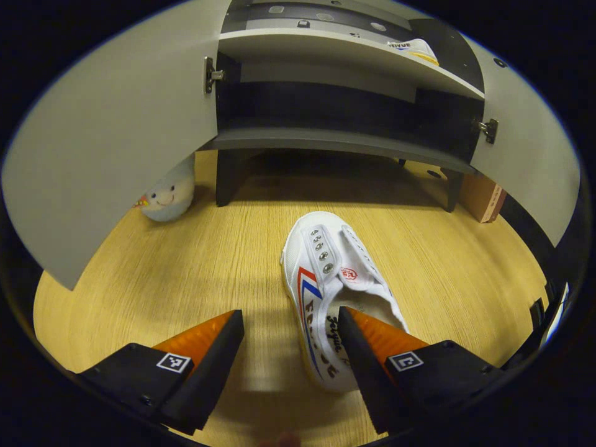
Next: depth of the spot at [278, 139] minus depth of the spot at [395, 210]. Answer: about -0.105 m
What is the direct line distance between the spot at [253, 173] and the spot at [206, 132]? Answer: about 0.205 m
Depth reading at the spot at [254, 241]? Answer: about 0.256 m
